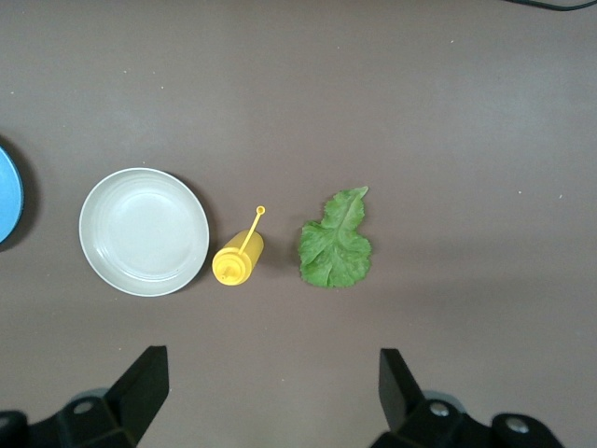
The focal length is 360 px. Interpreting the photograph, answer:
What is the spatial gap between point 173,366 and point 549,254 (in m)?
0.641

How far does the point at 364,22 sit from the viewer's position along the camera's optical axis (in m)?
0.519

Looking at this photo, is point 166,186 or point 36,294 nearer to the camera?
point 166,186

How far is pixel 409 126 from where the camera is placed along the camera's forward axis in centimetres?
54.1

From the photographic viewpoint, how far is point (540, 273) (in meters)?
0.574

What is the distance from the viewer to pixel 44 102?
1.774 ft

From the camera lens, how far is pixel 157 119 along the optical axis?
21.38 inches

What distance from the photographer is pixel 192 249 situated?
563mm

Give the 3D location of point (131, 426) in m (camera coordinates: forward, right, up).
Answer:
(0.118, -0.056, -0.066)

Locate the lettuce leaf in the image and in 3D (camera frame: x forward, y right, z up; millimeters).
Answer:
(338,241), at (551, 57, -24)

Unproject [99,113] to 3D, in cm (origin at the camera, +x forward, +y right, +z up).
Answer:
(54.2, -30.5, 17.0)

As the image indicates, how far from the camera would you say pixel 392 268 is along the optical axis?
575mm

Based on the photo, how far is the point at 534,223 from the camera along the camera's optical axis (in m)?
0.561

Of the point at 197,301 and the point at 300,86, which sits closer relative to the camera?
the point at 300,86

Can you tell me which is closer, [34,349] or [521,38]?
[521,38]

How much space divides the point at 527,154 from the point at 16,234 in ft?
2.661

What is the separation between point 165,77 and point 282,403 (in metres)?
0.556

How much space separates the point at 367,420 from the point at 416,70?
57.3cm
